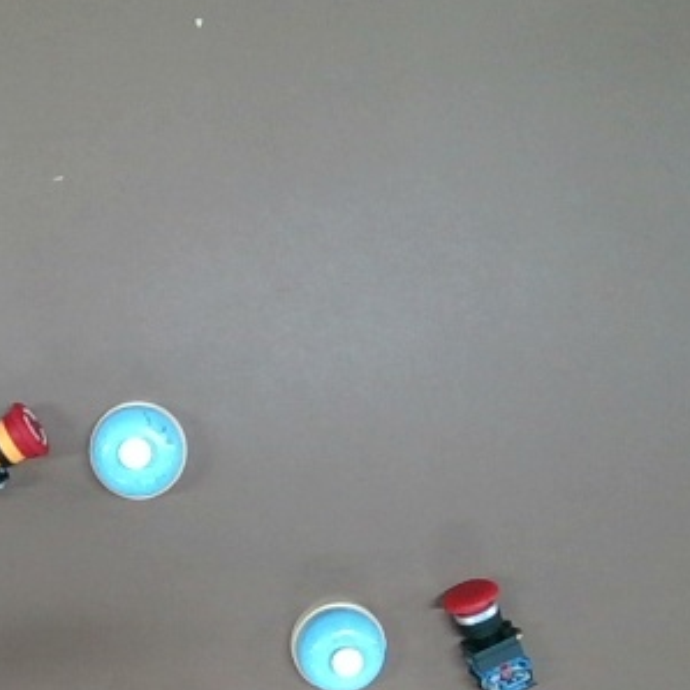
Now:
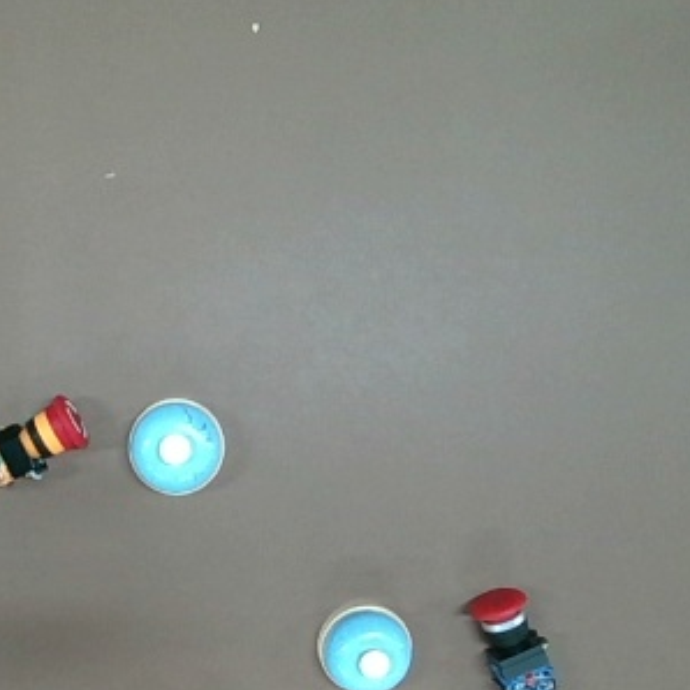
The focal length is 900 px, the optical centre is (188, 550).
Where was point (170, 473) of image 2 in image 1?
[131, 477]
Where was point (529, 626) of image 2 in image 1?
[502, 617]
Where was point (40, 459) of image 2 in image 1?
[0, 469]
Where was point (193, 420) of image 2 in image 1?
[152, 422]
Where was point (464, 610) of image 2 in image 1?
[436, 603]
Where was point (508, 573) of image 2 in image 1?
[479, 564]
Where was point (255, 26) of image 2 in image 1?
[199, 21]
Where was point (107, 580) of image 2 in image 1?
[74, 587]
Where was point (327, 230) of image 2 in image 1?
[281, 225]
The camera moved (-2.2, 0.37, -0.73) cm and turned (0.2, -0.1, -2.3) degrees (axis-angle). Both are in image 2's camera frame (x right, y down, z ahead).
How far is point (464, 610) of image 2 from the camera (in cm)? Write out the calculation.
Match in image 1: (436, 603)
Lens distortion: small
Without the rotation = (436, 603) rotated by (-0.2, 0.1, 2.3) degrees = (435, 616)
Disparity in x = 435 - 464 = -29 px
Pixels from centre = 435 - 188 = 247 px
Depth = (focal length * move right - pixels from centre * move ahead) / disparity = (900 * (-2.2) - 247 * (-0.73)) / (-29) = (-1980 - (-180.31)) / (-29) = -1799.69 / (-29) = 62.1 cm
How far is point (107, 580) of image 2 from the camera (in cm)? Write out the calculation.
Match in image 1: (74, 587)
Lens distortion: small
Without the rotation = (74, 587) rotated by (-0.2, 0.1, 2.3) degrees = (74, 586)
Disparity in x = 74 - 107 = -33 px
Pixels from centre = 74 - 188 = -114 px
Depth = (focal length * move right - pixels from centre * move ahead) / disparity = (900 * (-2.2) - (-114) * (-0.73)) / (-33) = (-1980 - 83.22) / (-33) = -2063.22 / (-33) = 62.5 cm
